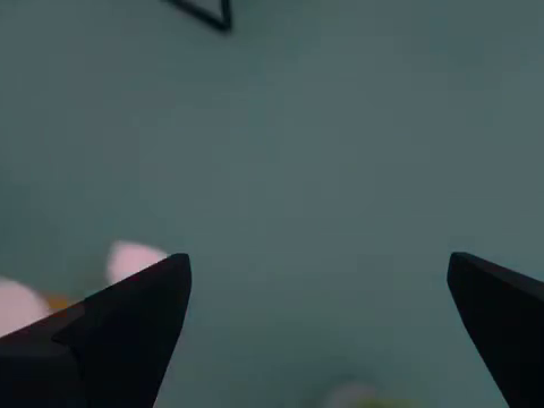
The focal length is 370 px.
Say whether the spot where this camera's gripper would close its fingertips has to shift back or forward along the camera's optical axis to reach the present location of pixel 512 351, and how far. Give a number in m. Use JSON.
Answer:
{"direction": "back", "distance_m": 0.031}

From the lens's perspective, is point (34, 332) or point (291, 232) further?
point (291, 232)

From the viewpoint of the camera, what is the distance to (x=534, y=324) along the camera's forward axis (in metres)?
0.072

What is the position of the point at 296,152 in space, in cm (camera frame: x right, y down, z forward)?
(1.8, -3.7, 26.6)

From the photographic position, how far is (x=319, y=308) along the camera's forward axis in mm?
230

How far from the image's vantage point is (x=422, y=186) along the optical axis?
25.9 centimetres

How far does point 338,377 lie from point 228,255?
0.101 m

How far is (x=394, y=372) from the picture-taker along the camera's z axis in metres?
0.219

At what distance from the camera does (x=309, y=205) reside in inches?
9.96

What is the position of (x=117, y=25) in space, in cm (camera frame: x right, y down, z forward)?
(-12.5, -14.4, 30.1)

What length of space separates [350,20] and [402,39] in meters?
0.046

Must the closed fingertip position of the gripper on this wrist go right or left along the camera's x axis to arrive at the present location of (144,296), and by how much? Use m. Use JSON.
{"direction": "left", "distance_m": 0.043}

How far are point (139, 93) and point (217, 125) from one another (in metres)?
0.065

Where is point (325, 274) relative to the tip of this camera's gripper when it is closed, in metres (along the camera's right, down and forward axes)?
(0.020, 0.026, 0.129)

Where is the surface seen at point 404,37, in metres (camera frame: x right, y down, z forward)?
(0.111, -0.139, 0.302)

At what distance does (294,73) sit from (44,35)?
7.86 inches

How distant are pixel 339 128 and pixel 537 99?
6.55 inches

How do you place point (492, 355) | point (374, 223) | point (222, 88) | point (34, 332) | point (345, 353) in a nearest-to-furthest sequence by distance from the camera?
point (34, 332) < point (492, 355) < point (345, 353) < point (374, 223) < point (222, 88)

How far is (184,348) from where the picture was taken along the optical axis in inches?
8.75

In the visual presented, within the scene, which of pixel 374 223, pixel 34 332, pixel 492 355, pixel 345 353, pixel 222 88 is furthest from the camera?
pixel 222 88

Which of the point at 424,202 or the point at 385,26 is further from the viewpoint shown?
the point at 385,26

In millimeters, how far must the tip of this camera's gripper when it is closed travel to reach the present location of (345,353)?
137

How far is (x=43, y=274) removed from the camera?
0.774 feet

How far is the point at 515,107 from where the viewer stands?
28.1cm

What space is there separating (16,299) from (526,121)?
0.353 meters

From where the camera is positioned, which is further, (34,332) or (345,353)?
(345,353)

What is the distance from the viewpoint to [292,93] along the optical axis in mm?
282
